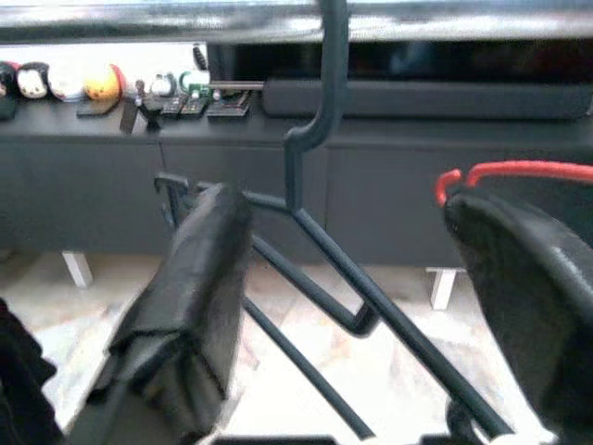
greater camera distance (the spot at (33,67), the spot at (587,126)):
spot at (33,67)
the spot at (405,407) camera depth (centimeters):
85.8
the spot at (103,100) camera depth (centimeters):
107.2
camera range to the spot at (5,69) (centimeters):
109.2
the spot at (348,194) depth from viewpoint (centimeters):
83.7
